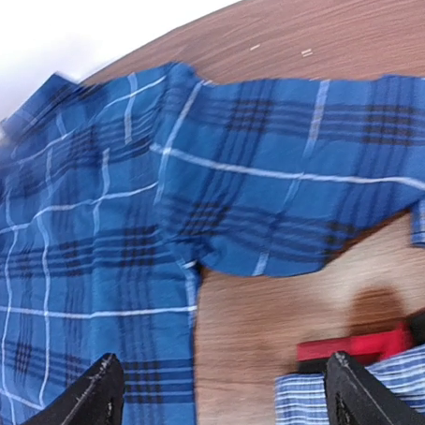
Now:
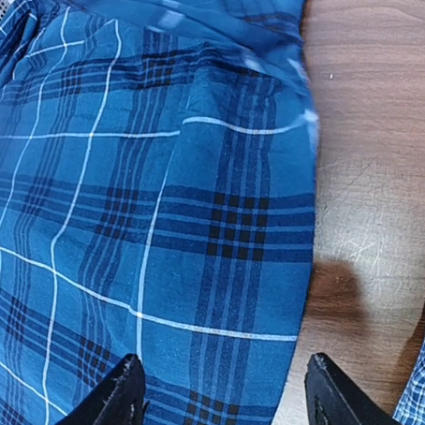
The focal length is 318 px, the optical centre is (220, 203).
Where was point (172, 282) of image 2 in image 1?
hidden
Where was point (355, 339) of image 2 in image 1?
out of view
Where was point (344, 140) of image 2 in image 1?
[202, 303]
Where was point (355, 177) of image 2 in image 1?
[213, 330]
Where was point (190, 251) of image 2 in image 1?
hidden
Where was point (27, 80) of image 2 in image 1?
out of view
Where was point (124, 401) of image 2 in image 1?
on the gripper
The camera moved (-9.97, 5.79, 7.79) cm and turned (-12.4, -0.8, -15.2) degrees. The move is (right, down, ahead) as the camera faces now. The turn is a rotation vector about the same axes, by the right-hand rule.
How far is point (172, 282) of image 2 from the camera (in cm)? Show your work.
Match in image 1: hidden, so can't triangulate
Depth ≈ 18.2 cm
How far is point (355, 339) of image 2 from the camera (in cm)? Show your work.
Match in image 1: out of view, so can't triangulate
Depth ≈ 15.4 cm
